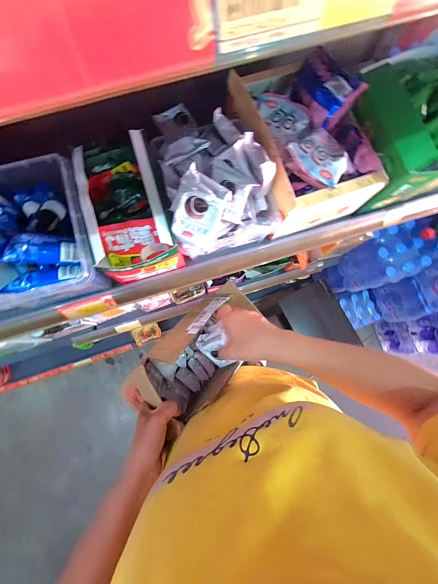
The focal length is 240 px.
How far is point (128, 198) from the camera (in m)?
0.329
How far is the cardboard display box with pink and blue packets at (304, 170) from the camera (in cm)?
39.5
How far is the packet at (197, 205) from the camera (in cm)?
32.5
